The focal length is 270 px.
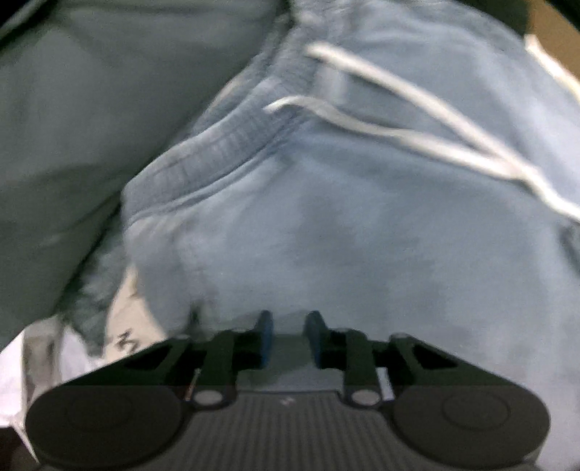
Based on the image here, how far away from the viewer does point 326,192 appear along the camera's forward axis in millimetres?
163

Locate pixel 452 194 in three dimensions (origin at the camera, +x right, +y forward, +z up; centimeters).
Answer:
(10.6, 15.0, 3.5)

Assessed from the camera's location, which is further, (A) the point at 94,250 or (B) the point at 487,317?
(A) the point at 94,250

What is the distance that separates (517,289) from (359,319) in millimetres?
114

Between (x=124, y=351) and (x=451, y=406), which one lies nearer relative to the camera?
(x=451, y=406)

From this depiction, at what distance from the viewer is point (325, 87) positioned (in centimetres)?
17.0

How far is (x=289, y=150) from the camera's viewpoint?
174 millimetres

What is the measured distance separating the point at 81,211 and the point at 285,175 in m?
0.150

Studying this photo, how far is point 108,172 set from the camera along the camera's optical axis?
0.509 feet

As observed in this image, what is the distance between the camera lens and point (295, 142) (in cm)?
17.4

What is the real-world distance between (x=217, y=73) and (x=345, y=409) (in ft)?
0.751

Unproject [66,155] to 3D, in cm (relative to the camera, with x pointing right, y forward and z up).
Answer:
(-14.1, 11.9, 5.8)

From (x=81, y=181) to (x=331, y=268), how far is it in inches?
6.89

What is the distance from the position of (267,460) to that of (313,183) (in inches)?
5.97

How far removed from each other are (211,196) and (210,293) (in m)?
0.060

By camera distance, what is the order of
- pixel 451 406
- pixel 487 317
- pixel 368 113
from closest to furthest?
pixel 451 406
pixel 487 317
pixel 368 113

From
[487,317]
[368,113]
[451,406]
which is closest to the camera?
[451,406]

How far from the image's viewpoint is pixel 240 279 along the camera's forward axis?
15.5 cm

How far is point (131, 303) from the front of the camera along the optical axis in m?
0.165

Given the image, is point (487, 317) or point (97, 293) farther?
point (97, 293)

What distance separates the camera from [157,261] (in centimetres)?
14.7

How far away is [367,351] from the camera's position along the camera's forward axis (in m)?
0.082

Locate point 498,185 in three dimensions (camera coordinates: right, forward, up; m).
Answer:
(0.148, 0.144, 0.044)
